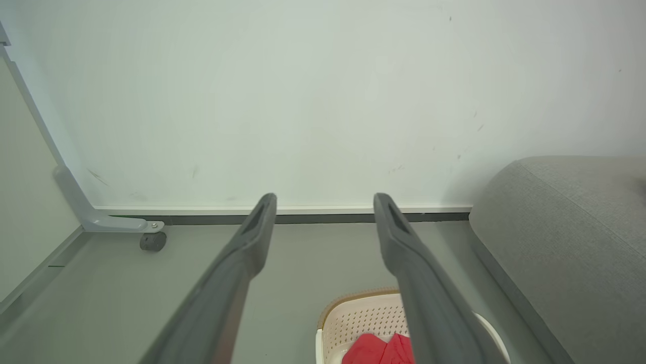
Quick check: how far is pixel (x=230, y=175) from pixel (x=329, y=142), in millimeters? About 285 millimeters.
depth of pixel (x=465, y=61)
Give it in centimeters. The depth is 56.1 centimeters.
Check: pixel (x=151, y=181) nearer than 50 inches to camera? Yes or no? yes
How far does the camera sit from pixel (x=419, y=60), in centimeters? I'd estimate 55.0 centimeters.
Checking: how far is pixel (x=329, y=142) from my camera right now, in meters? 0.643 meters, roughly.
